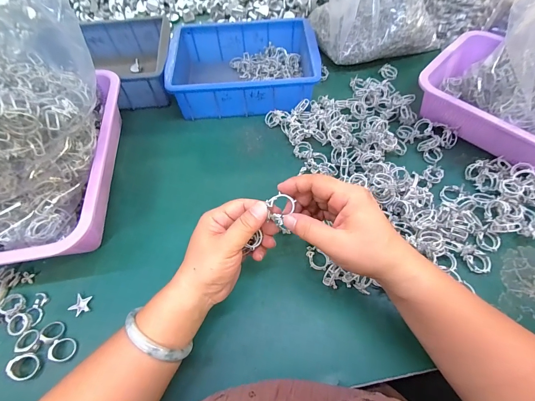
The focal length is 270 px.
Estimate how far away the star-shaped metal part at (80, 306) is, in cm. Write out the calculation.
Endpoints: (90, 296), (76, 317)
Physical size ≈ 3.1 cm
Size in the image = sqrt((90 - 76)^2 + (317 - 296)^2) = 25 px
Depth = focal length * physical size / size in the image = 270 * 3.1 / 25 = 33.5 cm
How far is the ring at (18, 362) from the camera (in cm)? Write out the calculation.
Endpoints: (5, 367), (40, 367)
Physical size ≈ 3.7 cm
Size in the image = 40 - 5 = 35 px
Depth = focal length * physical size / size in the image = 270 * 3.7 / 35 = 28.5 cm
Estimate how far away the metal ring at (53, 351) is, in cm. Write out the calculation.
Endpoints: (47, 350), (76, 350)
Physical size ≈ 3.2 cm
Size in the image = 76 - 47 = 29 px
Depth = focal length * physical size / size in the image = 270 * 3.2 / 29 = 29.8 cm
